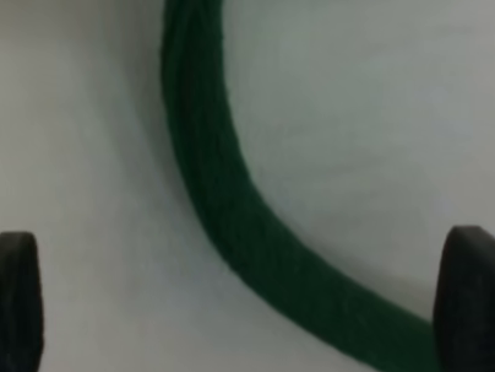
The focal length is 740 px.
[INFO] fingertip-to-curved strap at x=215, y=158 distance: 7 cm.
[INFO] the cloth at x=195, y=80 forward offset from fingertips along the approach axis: 7 cm.
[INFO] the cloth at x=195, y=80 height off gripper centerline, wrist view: Up: 1 cm.
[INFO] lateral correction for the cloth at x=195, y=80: Left: 1 cm.
